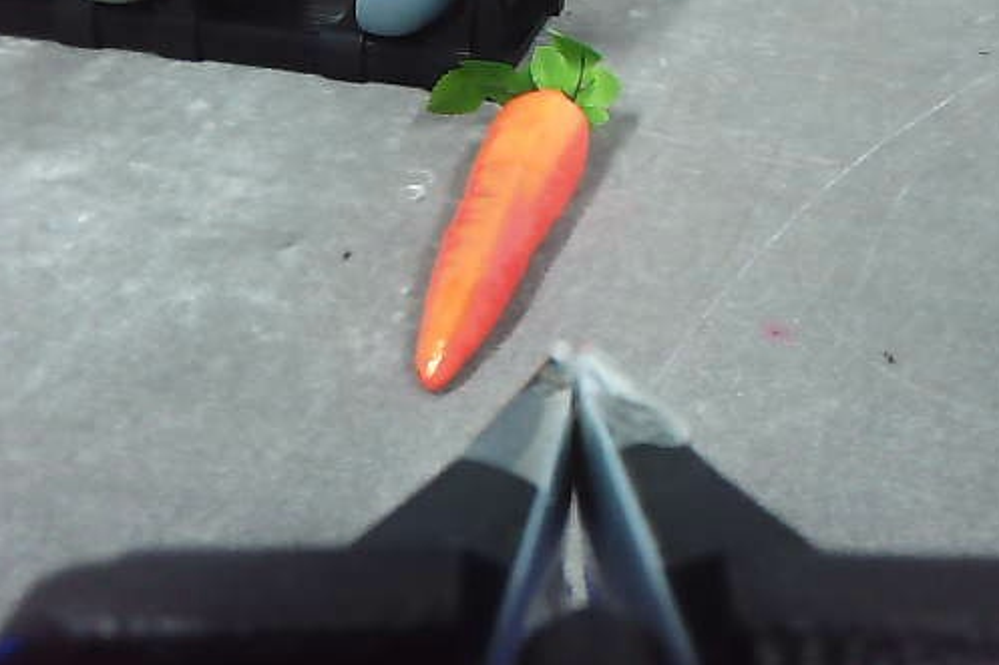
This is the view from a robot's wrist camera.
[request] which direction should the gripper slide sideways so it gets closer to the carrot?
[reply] Left
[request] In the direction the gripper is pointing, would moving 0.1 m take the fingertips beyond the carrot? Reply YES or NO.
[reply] NO
